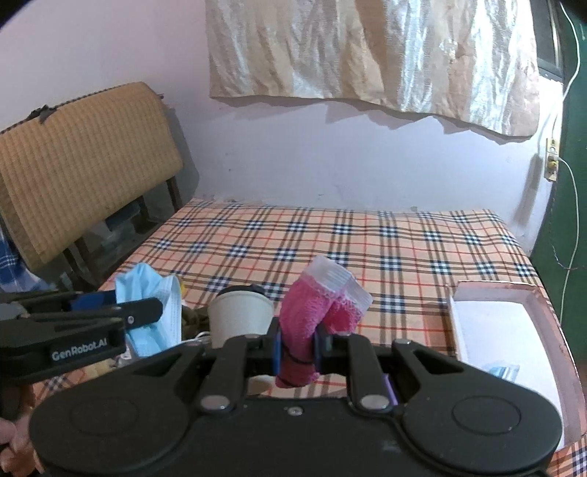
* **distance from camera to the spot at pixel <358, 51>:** 29 inches.
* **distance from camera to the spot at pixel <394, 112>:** 33 inches.
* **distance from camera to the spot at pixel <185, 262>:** 21 inches.
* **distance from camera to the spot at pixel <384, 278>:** 18 inches.
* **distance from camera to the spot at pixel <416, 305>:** 16 inches.
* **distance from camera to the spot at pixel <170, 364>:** 3 inches.
